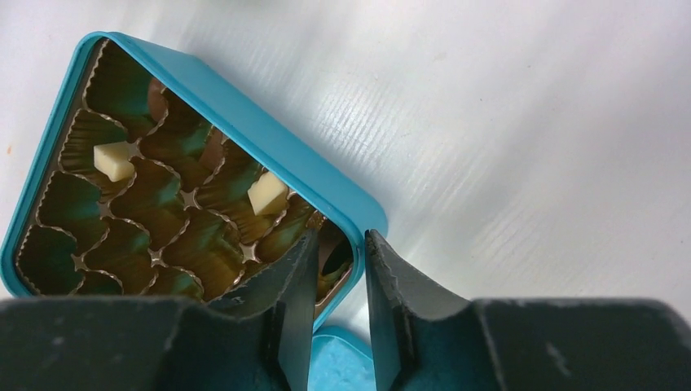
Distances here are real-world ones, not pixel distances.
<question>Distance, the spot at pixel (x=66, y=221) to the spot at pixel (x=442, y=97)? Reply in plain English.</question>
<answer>Best guess: 23.8cm.</answer>
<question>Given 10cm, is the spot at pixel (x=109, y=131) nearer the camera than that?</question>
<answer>no</answer>
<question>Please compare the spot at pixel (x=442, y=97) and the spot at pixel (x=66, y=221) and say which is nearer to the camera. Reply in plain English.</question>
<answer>Looks like the spot at pixel (x=442, y=97).</answer>
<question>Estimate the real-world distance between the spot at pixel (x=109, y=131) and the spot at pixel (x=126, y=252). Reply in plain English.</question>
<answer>Around 7.3cm.</answer>
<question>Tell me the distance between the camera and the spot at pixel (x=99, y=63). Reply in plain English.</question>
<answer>Approximately 18.1cm.</answer>
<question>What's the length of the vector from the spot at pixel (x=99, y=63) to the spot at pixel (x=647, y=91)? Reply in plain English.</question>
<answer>About 26.5cm.</answer>
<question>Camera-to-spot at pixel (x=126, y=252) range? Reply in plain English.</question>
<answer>The camera is 21.5cm from the spot at pixel (x=126, y=252).</answer>
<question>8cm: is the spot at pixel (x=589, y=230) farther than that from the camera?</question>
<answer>yes</answer>
